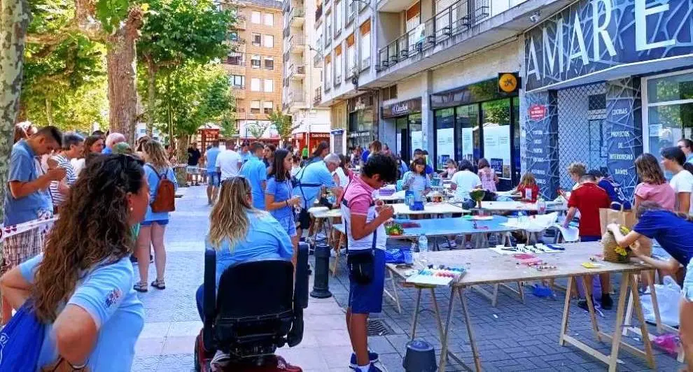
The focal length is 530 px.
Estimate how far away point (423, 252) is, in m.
5.453
